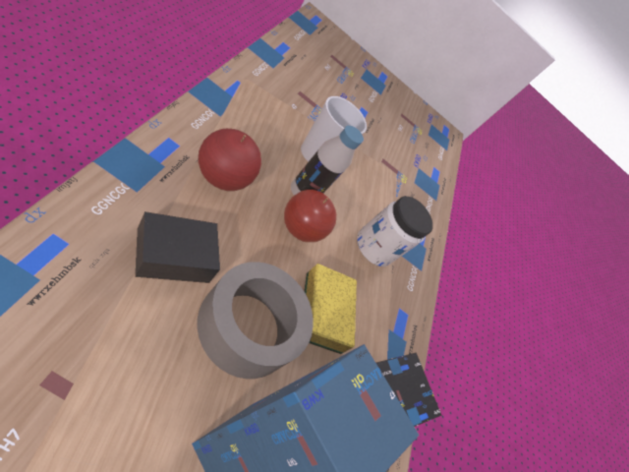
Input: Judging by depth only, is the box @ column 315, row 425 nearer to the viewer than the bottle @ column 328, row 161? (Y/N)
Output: Y
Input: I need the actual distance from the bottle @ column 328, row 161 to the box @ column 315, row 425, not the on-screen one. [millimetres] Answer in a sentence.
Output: distance from the bottle @ column 328, row 161 to the box @ column 315, row 425 is roughly 383 mm
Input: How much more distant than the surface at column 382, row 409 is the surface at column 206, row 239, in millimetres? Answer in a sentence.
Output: Compared with the surface at column 382, row 409, the surface at column 206, row 239 is farther from the lens by 188 mm.
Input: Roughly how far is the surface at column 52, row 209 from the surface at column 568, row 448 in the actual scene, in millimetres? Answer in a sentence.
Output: The actual distance between the surface at column 52, row 209 and the surface at column 568, row 448 is close to 2064 mm.
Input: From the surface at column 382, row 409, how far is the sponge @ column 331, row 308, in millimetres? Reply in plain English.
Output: Straight-line distance, the surface at column 382, row 409 to the sponge @ column 331, row 308: 241 mm.
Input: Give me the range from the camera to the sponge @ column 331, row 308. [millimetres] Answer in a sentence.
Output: From the viewpoint of this photo, the sponge @ column 331, row 308 is 519 mm away.
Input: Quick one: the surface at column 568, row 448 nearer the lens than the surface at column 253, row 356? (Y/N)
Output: N
